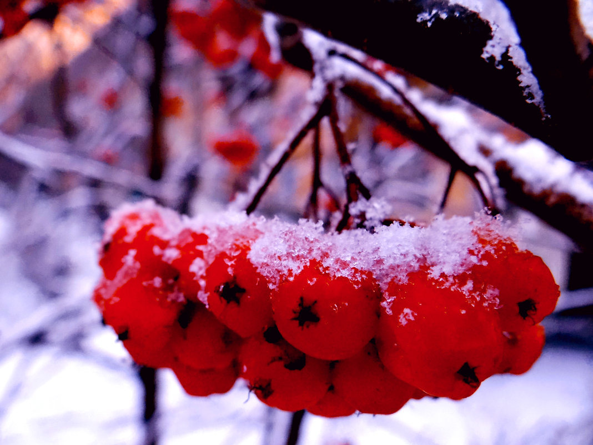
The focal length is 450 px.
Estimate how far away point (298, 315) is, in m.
0.033
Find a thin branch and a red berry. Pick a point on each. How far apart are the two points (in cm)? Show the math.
Thin branch: at (431, 133), depth ~ 4.9 cm
Red berry: at (437, 338), depth ~ 3.1 cm
Difference across the image ~ 1.8 cm
Depth difference = 4.9 - 3.1 = 1.8 cm
Distance = sqrt(difference across the image**2 + depth difference**2) = sqrt(1.8**2 + 1.8**2) = 2.5 cm
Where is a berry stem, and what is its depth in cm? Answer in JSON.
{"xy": [284, 154], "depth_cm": 4.4}
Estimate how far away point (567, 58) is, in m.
0.026
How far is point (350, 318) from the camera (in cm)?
3.3
